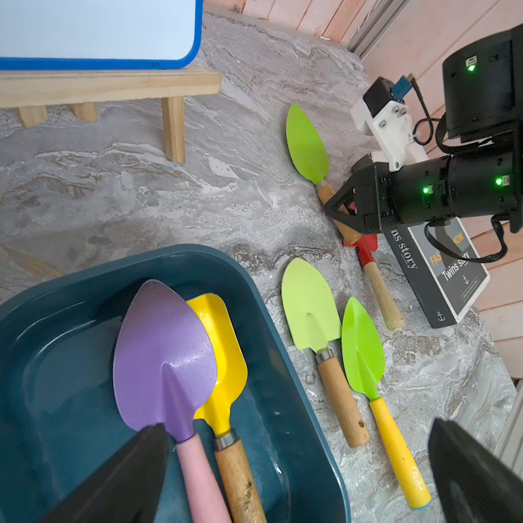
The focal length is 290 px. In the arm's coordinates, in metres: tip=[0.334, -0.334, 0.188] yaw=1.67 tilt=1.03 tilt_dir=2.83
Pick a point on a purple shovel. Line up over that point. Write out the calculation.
Purple shovel: pixel (165, 358)
Where the gripper would land: (180, 423)
Offset right in the image ≈ -0.019 m
Offset up in the image ≈ 0.041 m
Image right, in the arm's axes = (cos(yaw), sin(yaw)) = (cos(1.67), sin(1.67)) = (-0.099, 0.995)
Image up, in the arm's axes = (-sin(yaw), cos(yaw)) = (-0.995, -0.099)
Move = offset right × image right + offset up × image up = -0.019 × (-0.099, 0.995) + 0.041 × (-0.995, -0.099) = (-0.039, -0.023) m
New position = tip + move = (0.334, -0.334) + (-0.039, -0.023) = (0.295, -0.357) m
Length of the move = √((-0.039)² + (-0.023)²) = 0.045 m
Already lined up (within 0.02 m)? 0.045 ≥ 0.02, so no
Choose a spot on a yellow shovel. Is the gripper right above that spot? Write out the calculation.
Yellow shovel: pixel (208, 306)
Where the gripper would land: (180, 423)
Offset right in the image ≈ 0.004 m
Offset up in the image ≈ 0.078 m
Image right, in the arm's axes = (cos(yaw), sin(yaw)) = (cos(1.67), sin(1.67)) = (-0.099, 0.995)
Image up, in the arm's axes = (-sin(yaw), cos(yaw)) = (-0.995, -0.099)
Move = offset right × image right + offset up × image up = 0.004 × (-0.099, 0.995) + 0.078 × (-0.995, -0.099) = (-0.078, -0.004) m
New position = tip + move = (0.334, -0.334) + (-0.078, -0.004) = (0.256, -0.338) m
Length of the move = √((-0.078)² + (-0.004)²) = 0.078 m
Lined up (within 0.02 m)? 0.078 ≥ 0.02, so no
